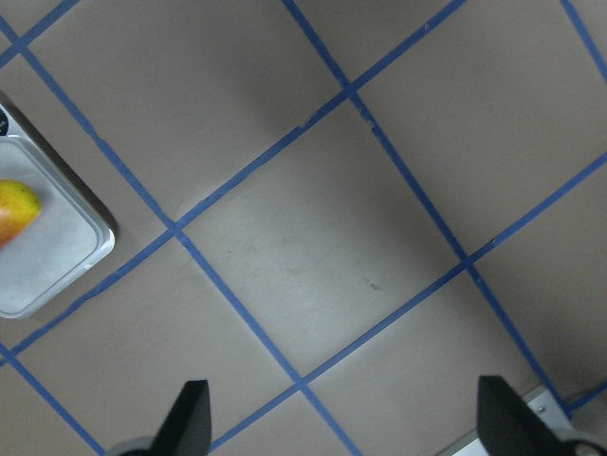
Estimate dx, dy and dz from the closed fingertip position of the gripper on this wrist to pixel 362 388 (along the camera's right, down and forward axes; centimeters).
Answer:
(5.5, 13.8, 37.5)

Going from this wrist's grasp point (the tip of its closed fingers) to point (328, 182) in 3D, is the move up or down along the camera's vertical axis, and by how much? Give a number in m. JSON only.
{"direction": "up", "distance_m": 0.107}

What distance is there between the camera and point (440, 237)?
0.506 meters

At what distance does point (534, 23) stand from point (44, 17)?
508 mm

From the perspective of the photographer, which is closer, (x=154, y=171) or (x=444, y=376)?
(x=154, y=171)

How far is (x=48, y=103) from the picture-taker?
1.484ft

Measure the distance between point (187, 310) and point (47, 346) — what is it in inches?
6.47

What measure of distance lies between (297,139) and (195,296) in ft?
0.693

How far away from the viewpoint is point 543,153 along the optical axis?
496 mm

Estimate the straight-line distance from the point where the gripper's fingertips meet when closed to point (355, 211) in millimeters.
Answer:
344

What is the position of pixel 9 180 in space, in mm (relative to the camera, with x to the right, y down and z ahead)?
(-302, -48, 442)

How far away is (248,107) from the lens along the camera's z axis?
0.466 m

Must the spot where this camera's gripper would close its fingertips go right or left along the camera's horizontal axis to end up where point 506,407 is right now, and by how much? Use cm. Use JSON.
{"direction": "right", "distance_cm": 4.4}

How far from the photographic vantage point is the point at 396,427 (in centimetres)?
54.9

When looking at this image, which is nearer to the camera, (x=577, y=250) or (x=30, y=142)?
(x=30, y=142)

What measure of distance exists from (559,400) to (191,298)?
0.477m

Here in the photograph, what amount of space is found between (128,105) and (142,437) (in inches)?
15.20

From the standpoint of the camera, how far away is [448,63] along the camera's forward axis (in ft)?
1.543

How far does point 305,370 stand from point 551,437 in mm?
437

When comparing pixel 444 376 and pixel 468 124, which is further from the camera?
pixel 444 376

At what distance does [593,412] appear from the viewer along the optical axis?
0.564 meters

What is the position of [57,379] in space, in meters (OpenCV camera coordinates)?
(-0.291, 0.177, 0.508)

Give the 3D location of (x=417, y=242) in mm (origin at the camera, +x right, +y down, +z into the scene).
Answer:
(127, 18, 505)

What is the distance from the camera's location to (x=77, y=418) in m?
0.518

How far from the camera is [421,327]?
0.526 metres
